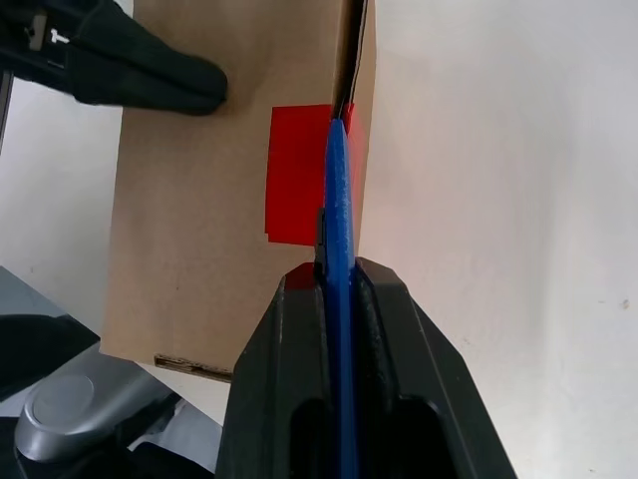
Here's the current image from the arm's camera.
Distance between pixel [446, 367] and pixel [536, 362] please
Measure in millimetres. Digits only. 130
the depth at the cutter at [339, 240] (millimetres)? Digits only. 83
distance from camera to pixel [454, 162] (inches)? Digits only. 6.9
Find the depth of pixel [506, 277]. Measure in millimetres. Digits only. 168
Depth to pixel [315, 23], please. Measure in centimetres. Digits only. 12.7
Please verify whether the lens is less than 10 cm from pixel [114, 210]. Nope.
